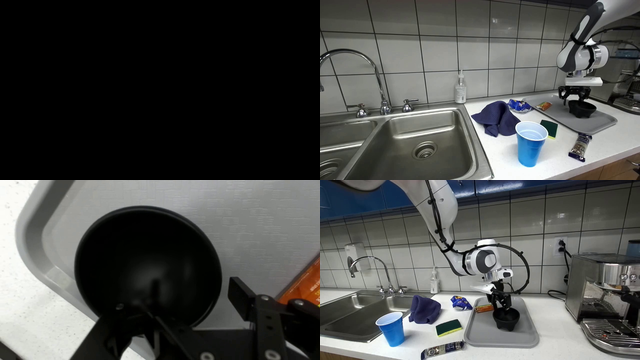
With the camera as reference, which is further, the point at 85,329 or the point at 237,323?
the point at 85,329

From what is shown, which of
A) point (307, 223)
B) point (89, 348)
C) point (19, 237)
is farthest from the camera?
point (19, 237)

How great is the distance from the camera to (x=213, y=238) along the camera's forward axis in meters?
0.192

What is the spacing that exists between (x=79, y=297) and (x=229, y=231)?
0.196 m

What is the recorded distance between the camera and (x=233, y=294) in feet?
0.505

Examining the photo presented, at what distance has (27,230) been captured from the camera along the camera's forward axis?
0.197 meters

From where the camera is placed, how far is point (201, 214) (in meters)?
0.183

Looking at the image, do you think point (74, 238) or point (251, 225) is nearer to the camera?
point (251, 225)

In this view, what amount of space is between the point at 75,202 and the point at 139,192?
0.229 ft

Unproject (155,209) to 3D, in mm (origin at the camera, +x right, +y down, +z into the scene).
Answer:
(-5, -43, 135)

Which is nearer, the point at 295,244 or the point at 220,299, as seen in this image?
the point at 295,244

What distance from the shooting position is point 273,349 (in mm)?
71

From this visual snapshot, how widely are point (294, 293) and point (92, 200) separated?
0.764 ft

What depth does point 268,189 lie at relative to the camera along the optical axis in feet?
0.550

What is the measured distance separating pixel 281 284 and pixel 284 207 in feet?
0.283

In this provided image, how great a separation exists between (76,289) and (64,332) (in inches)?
3.79

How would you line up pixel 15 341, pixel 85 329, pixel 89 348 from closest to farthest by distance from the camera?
pixel 89 348 → pixel 85 329 → pixel 15 341

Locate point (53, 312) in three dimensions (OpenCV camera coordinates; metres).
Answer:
(-0.157, 0.066, 0.266)

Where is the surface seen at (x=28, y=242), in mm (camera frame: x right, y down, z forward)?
(-149, -28, 204)

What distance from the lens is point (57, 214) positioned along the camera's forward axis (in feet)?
0.653

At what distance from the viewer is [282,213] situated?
0.175 metres

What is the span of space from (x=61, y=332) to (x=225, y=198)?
29.4 centimetres

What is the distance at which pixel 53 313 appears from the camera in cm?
26.7
